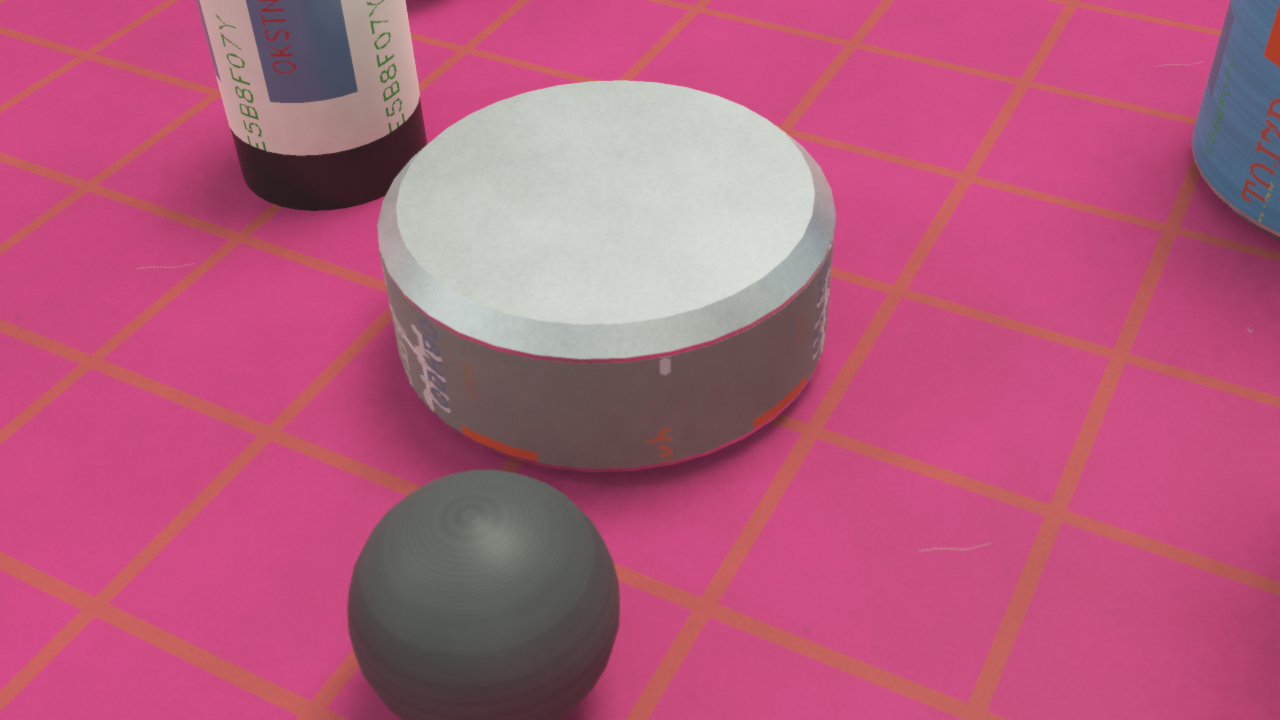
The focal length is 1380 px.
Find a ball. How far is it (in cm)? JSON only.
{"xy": [483, 601], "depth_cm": 18.5}
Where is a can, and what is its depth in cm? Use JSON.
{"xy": [609, 274], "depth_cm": 23.7}
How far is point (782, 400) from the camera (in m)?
0.253
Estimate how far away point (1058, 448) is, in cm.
25.2
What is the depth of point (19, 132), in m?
0.341
